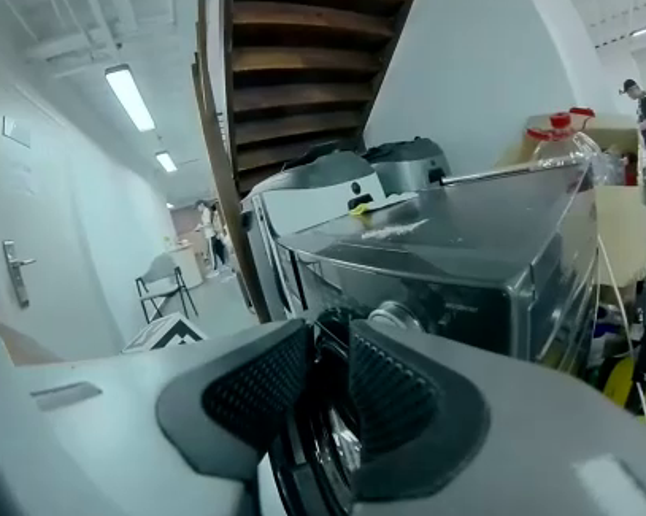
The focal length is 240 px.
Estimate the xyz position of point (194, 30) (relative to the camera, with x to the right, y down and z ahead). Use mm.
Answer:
(-957, -1563, 1116)

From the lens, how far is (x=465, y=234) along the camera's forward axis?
0.232m

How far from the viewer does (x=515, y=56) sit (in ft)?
2.496

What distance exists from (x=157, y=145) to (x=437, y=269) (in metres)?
4.271

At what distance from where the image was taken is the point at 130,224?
250.1cm

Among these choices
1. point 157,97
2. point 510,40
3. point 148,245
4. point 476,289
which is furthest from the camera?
point 148,245

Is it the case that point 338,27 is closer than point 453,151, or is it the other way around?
point 338,27

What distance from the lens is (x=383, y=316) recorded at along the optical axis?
0.705 feet

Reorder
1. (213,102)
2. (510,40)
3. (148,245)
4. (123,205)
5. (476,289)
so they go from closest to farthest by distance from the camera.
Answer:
(476,289) → (510,40) → (213,102) → (123,205) → (148,245)

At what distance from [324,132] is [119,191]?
8.312ft

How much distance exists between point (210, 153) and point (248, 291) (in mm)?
1140

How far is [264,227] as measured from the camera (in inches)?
40.13

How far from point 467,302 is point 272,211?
2.846 feet

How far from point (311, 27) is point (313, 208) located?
1.106 meters

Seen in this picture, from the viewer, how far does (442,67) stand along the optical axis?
110.2 cm

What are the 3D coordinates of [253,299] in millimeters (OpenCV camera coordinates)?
(-560, 342, 1937)

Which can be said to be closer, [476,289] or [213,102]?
[476,289]

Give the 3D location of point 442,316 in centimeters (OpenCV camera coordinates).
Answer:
(9.0, 4.7, 17.5)

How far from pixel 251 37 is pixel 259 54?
0.119 m

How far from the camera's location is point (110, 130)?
2132mm

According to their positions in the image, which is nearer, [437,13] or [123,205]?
[437,13]

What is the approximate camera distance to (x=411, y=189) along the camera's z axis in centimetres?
124.2

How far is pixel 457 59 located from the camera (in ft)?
3.274
